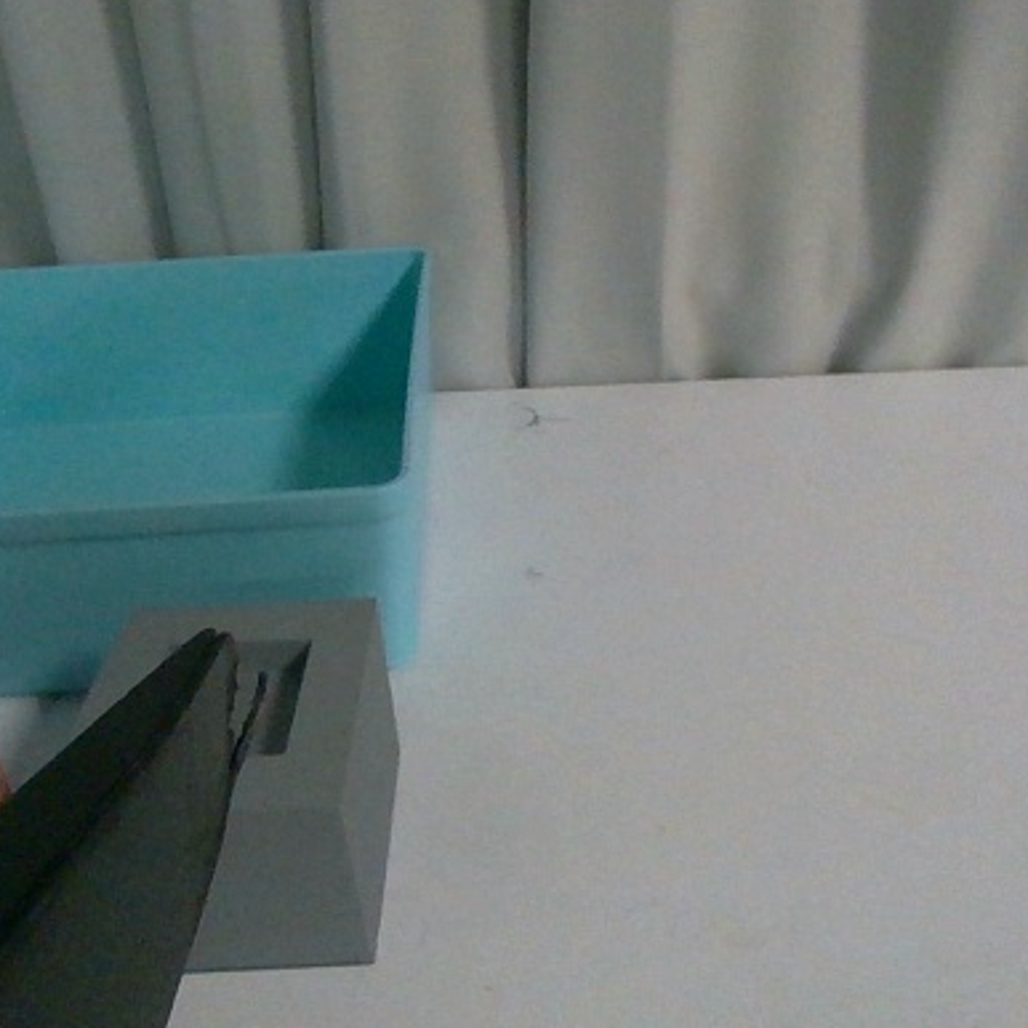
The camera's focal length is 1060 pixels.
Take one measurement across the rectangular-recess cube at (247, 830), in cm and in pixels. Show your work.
True size: about 11.7 cm
Opposite edges: (235, 609), (256, 968)
Size in the image = sqrt((256 - 235)^2 + (968 - 609)^2) = 360 px
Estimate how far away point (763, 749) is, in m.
0.419
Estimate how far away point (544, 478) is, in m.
0.583
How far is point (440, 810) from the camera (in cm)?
40.0
